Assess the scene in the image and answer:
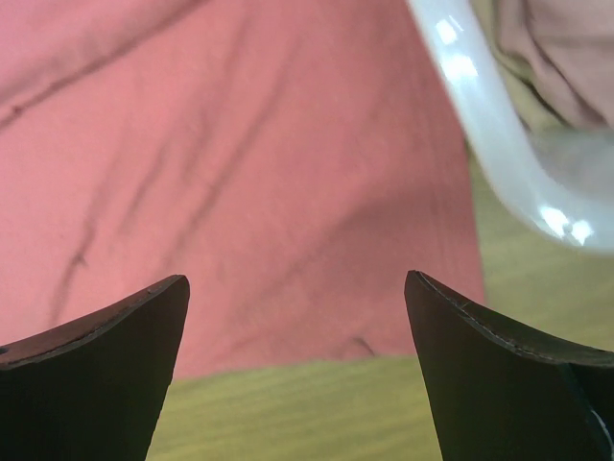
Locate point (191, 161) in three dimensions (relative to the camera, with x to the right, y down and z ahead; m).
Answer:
(-0.075, -0.045, 0.241)

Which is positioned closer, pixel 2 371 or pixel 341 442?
pixel 2 371

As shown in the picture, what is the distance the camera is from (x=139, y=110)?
0.242 metres

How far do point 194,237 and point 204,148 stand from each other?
0.059m

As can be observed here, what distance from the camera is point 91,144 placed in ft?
0.840

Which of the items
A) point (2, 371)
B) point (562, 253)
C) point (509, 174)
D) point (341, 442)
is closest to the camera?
point (2, 371)

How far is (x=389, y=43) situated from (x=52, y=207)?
10.09 inches

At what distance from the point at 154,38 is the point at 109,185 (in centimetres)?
10.1

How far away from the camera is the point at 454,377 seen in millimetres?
101

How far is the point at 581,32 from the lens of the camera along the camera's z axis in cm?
14.4

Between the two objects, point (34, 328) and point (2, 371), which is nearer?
point (2, 371)

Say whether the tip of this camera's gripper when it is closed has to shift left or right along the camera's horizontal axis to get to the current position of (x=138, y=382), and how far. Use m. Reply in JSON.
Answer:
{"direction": "left", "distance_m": 0.042}

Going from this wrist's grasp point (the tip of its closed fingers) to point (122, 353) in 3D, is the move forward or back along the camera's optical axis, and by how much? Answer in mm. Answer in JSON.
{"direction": "back", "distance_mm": 52}

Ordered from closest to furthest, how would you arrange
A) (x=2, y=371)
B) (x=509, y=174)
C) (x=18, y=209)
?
(x=2, y=371) → (x=509, y=174) → (x=18, y=209)

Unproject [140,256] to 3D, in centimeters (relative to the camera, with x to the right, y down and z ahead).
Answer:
(-11.8, 1.7, 26.5)

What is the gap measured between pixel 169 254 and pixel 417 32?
0.203 meters

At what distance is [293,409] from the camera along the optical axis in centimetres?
26.2

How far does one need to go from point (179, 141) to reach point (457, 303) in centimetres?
19.8

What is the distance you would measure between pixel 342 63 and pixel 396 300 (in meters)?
0.139

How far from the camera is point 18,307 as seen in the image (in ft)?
0.995

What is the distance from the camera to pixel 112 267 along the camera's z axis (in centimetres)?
27.3

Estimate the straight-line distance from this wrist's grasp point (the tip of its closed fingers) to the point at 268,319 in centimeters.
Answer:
11.1

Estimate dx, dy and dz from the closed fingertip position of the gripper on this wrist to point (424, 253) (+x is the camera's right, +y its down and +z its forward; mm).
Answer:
(72, -8, 69)

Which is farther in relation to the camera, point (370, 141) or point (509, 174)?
point (370, 141)

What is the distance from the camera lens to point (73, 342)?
8.2cm

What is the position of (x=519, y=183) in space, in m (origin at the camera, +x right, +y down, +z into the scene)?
(0.058, -0.014, 0.104)

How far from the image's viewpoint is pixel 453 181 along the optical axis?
206mm
